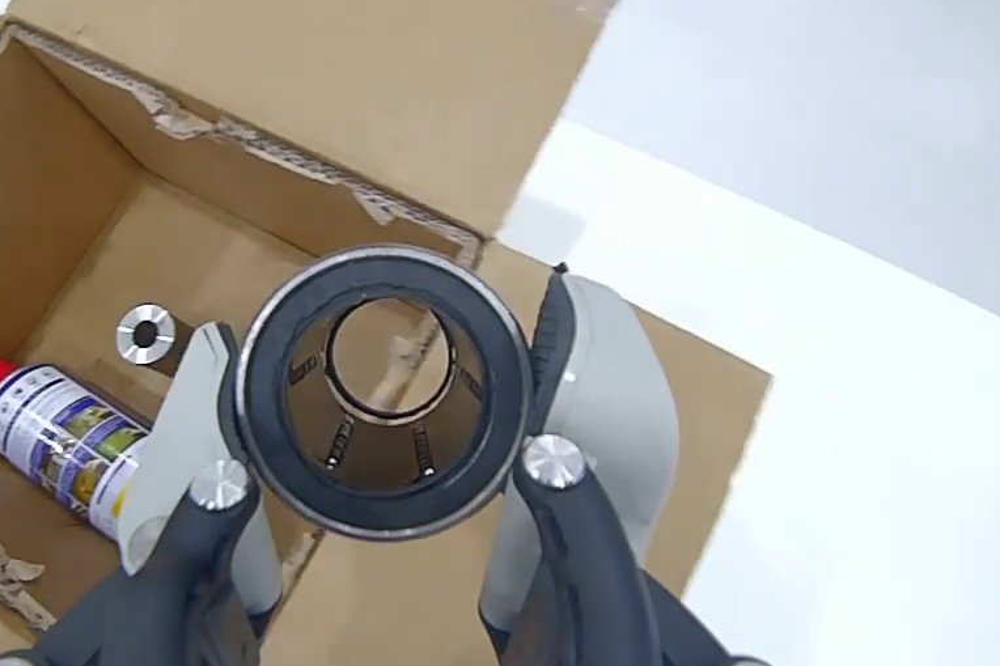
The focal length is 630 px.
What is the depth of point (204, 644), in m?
0.073
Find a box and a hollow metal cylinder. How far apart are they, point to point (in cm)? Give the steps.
Box: at (234, 75), depth ≈ 29.5 cm
Hollow metal cylinder: at (373, 438), depth ≈ 11.5 cm
Offset across the image ≈ 15.8 cm
Depth offset = 29.5 - 11.5 = 18.0 cm
Total distance = √(offset across the image² + depth offset²) = √(15.8² + 18.0²) = 24.0 cm
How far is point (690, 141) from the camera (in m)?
1.096
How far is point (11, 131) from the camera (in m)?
0.367
